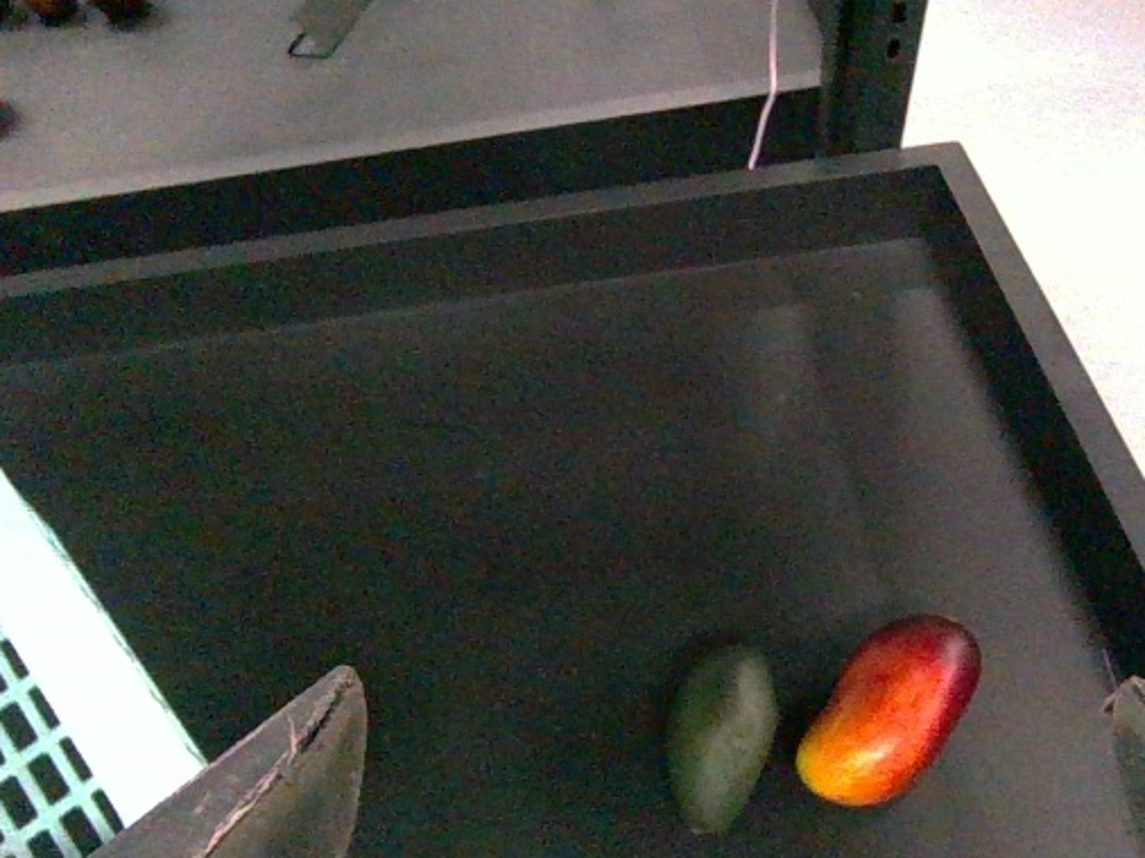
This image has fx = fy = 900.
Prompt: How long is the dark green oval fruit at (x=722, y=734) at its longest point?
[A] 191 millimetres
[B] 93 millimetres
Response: B

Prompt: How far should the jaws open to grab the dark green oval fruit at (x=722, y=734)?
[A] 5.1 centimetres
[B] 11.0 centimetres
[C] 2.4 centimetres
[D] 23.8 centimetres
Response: A

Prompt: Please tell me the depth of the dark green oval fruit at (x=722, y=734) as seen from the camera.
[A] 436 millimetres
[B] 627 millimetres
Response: A

